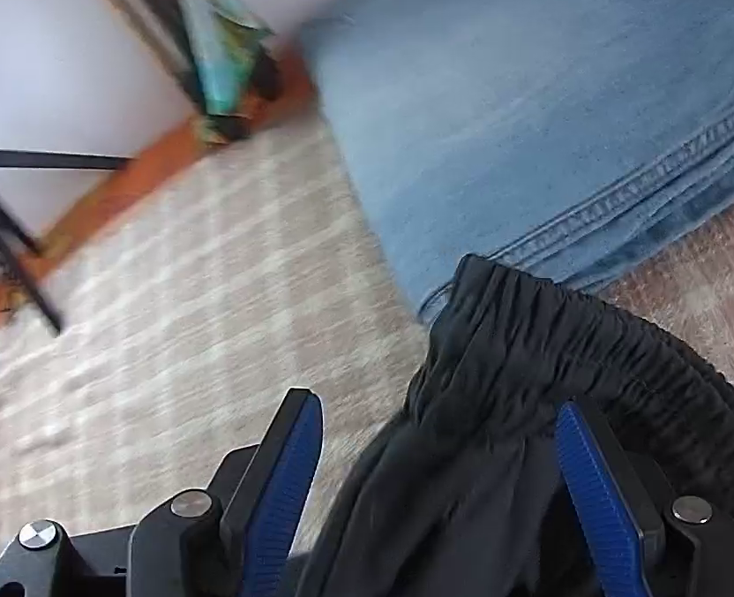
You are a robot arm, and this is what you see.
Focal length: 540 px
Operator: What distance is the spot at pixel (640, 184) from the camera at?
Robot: 0.201 m
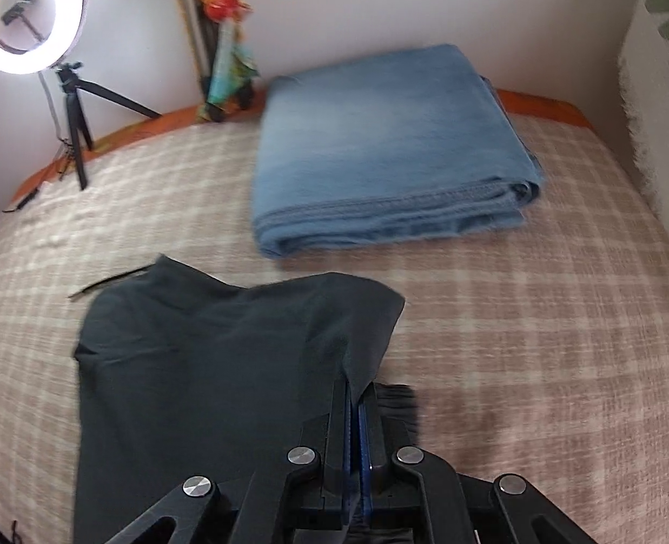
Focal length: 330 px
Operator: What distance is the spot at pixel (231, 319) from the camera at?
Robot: 0.218 m
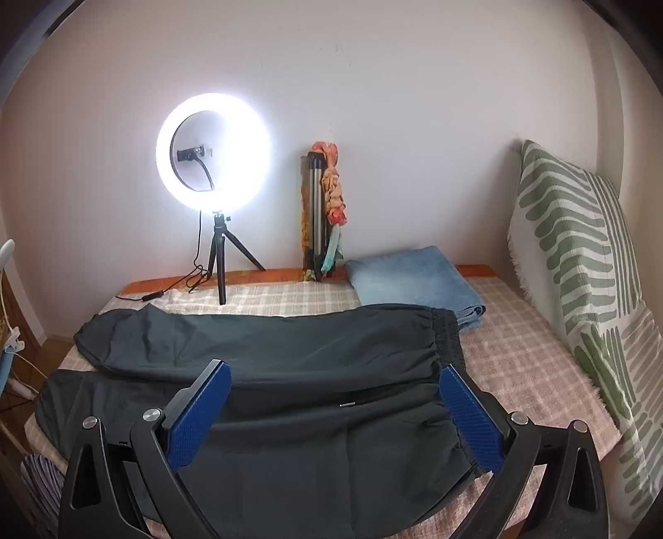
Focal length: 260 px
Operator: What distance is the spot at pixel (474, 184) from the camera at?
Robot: 0.531 m
